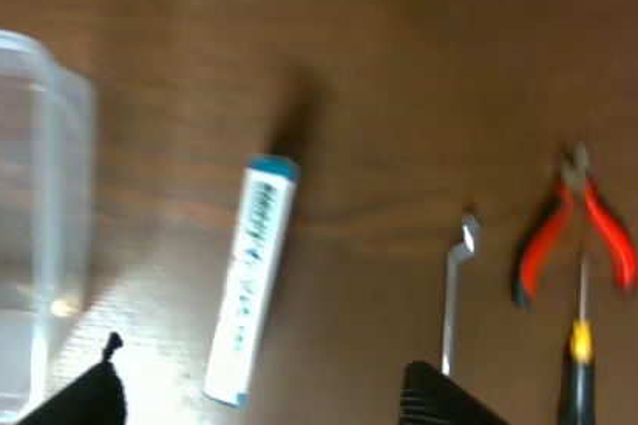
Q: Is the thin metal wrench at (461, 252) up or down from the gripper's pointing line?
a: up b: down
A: b
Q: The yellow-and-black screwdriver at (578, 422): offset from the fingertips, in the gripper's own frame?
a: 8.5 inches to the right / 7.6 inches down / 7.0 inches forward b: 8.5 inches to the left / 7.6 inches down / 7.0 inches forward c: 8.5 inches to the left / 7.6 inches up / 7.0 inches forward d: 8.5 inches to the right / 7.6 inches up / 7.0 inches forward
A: a
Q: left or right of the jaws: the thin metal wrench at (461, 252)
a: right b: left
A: a
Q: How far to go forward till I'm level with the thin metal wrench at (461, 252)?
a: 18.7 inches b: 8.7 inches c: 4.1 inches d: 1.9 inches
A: b
